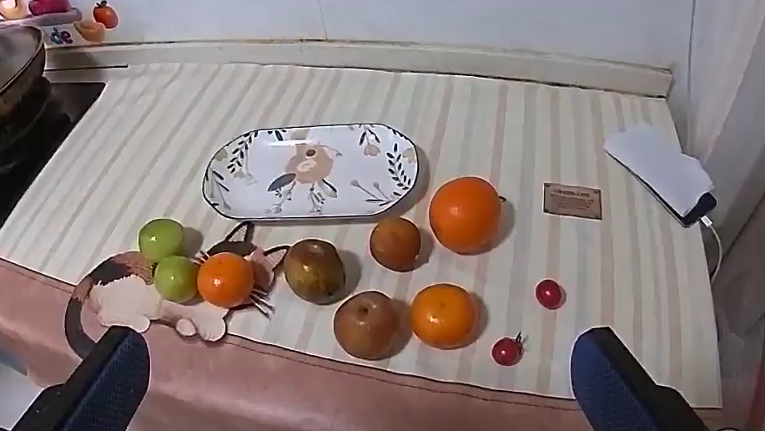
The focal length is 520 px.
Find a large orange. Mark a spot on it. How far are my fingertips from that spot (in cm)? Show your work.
Where the fingertips would meet: pixel (363, 326), depth ≈ 12.9 cm
Large orange: pixel (461, 214), depth ≈ 52.7 cm
Ahead = object depth − fingertip depth = 52.7 − 12.9 = 39.8 cm
Right of the fingertips ≈ 10.5 cm
Down from the fingertips ≈ -0.6 cm
Total distance = √(ahead² + right² + down²) = √(39.8² + 10.5² + (-0.6)²) = 41.2 cm
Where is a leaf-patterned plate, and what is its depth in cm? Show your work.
Location: (289, 172)
Edges: (204, 175), (418, 169)
Apparent size = √((418 − 204)² + (175 − 169)²) = 214 px
True size ≈ 27.6 cm
Distance = focal length × true size / apparent size = 520 × 27.6 / 214 = 67.1 cm
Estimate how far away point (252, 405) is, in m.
0.465
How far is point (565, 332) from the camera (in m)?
0.478
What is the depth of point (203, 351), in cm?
50.9
